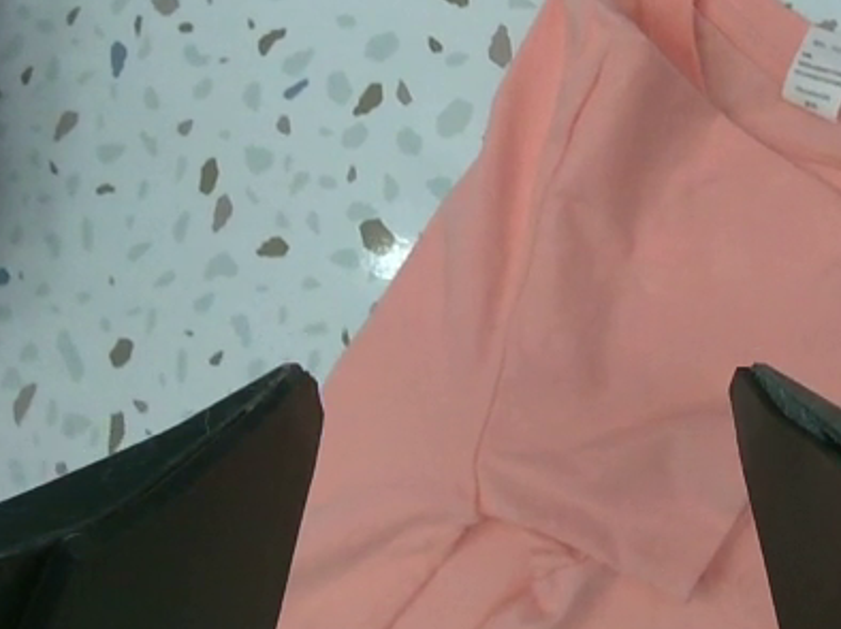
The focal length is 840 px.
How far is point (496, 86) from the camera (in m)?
0.403
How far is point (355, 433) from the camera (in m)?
0.413
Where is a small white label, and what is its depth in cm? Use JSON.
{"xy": [827, 60], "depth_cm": 35.0}
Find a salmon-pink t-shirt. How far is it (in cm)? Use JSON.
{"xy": [528, 593], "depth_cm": 37.7}
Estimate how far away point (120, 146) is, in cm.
48.2
